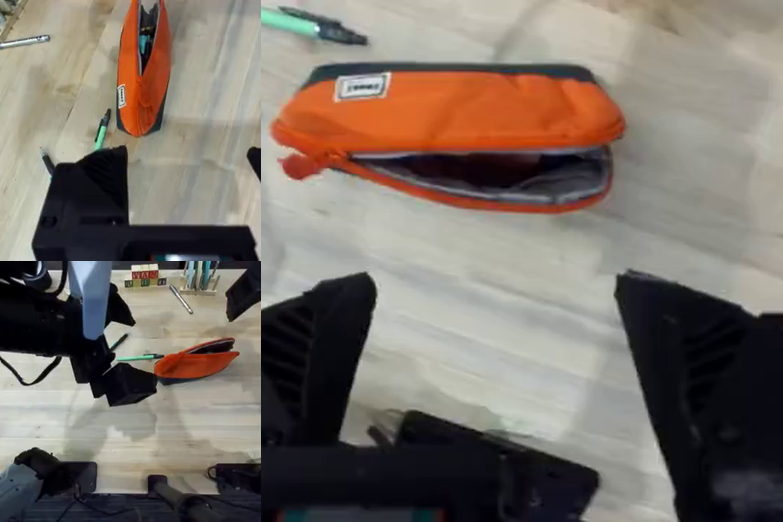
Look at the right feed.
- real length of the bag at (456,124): 22.2 cm
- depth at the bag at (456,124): 30.9 cm
